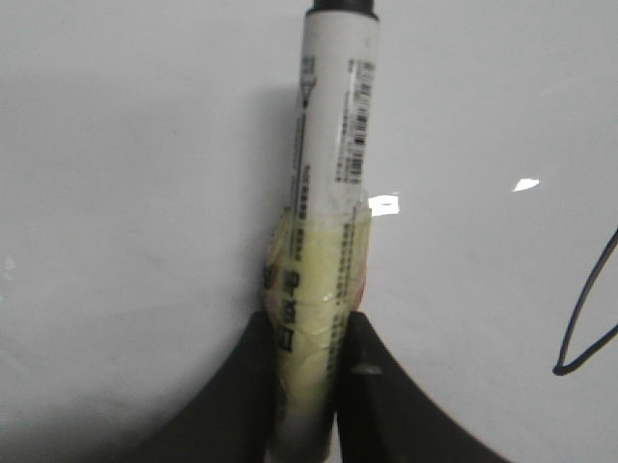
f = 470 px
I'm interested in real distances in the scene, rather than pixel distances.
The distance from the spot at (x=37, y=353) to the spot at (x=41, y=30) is 84 mm.
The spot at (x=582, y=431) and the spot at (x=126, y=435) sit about 139 mm from each other.
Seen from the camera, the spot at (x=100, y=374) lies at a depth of 131 mm.
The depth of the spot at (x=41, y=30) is 119 mm.
